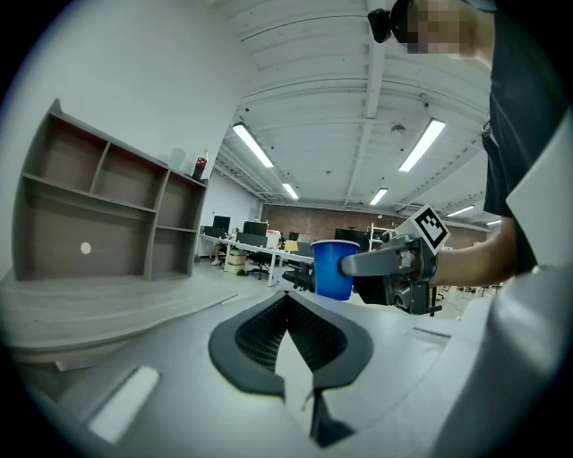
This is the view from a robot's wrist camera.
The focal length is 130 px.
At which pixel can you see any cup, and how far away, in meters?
335,267, 0.17 m
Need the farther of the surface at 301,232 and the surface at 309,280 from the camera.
The surface at 301,232
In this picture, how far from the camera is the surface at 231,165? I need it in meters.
3.55 m
